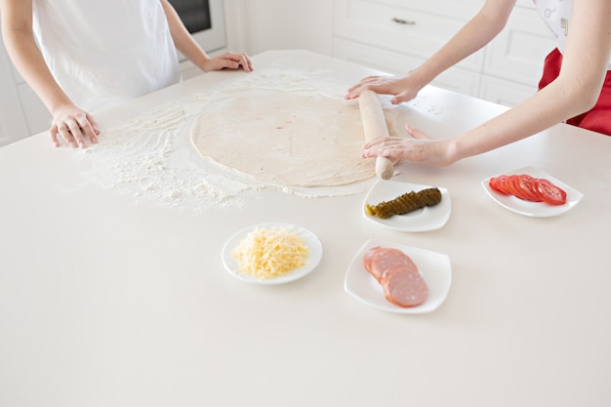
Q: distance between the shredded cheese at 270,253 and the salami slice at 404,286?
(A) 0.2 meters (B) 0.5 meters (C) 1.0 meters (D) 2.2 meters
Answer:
(A)
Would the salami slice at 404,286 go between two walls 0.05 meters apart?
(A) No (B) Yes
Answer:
(A)
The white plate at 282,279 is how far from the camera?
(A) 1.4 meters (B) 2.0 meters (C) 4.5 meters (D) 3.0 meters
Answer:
(A)
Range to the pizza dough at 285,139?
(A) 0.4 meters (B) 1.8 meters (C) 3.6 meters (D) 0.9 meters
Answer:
(B)
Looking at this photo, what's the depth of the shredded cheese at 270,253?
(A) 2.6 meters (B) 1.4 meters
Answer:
(B)
